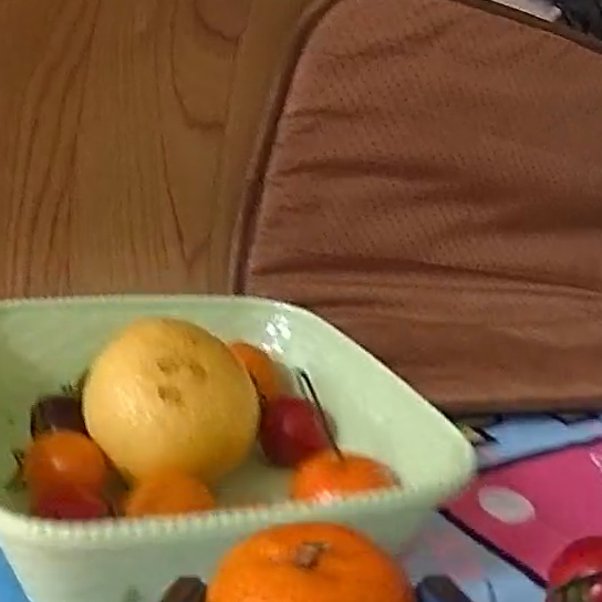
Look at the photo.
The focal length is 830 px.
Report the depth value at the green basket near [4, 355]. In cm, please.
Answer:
33.8 cm
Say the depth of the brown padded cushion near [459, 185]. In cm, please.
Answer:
54.3 cm
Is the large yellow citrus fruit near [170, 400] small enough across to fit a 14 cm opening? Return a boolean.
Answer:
true
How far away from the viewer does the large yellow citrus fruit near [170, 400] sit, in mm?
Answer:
286 mm
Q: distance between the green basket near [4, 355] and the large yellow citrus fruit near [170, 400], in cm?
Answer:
10.1 cm
